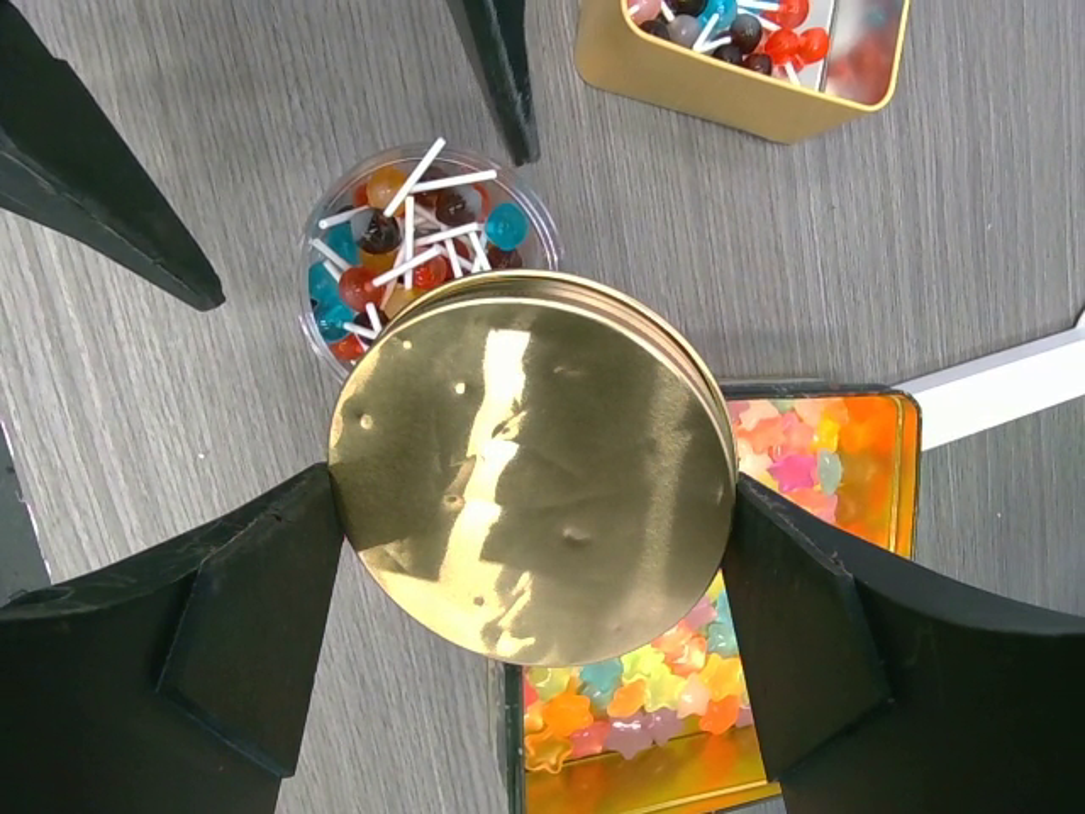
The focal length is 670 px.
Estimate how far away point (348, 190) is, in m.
0.199
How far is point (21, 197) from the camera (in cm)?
13.2
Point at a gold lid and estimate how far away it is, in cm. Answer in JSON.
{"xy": [533, 448], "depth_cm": 12.5}
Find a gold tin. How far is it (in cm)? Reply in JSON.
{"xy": [623, 60], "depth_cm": 23.8}
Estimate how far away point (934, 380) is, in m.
0.322
